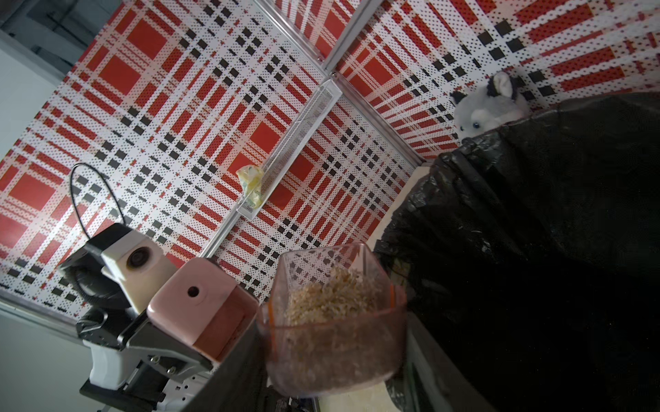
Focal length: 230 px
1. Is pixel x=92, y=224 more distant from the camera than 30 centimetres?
yes
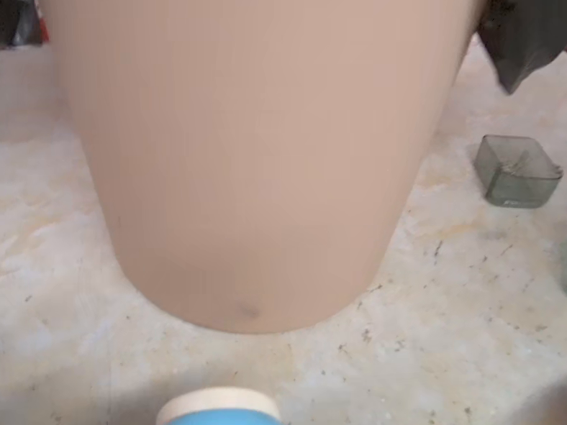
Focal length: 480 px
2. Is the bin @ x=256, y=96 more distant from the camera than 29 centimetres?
no
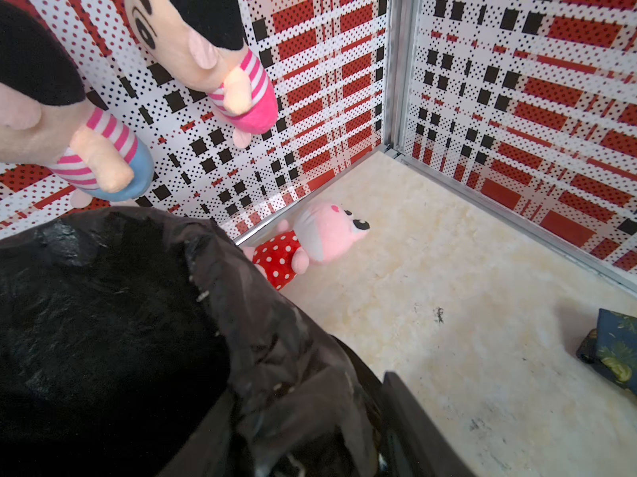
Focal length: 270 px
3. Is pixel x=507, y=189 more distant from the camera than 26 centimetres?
yes
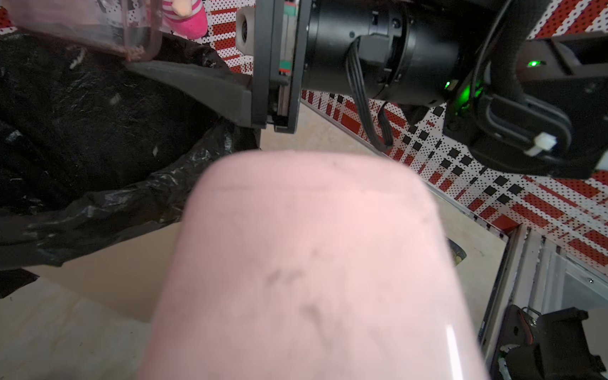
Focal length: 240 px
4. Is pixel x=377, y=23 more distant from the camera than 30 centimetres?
no
